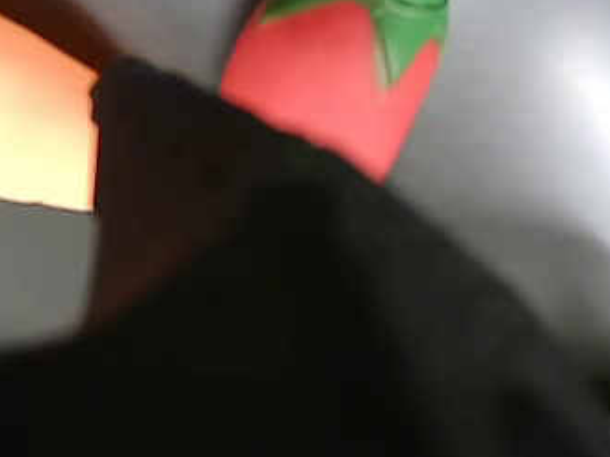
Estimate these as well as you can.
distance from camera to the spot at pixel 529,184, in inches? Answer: 8 inches
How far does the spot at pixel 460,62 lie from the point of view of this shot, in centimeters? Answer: 18 centimeters
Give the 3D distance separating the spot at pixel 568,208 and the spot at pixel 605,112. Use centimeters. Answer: 3 centimeters
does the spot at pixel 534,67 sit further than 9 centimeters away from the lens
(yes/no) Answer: yes
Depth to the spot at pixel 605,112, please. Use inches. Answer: 8 inches
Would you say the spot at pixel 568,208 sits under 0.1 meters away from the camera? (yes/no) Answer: no
